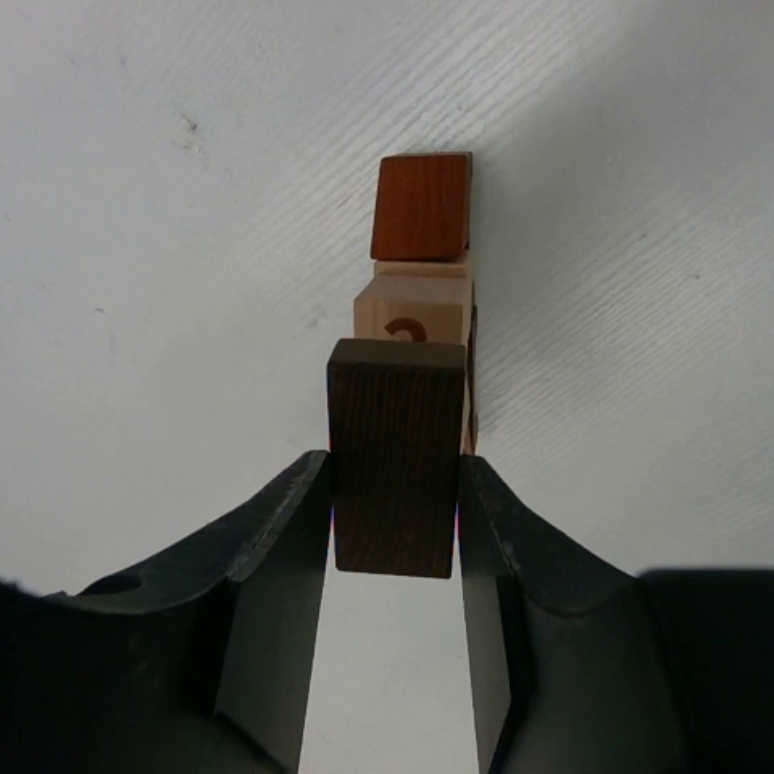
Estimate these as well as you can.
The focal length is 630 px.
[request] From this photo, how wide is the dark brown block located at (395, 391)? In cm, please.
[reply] 2.9
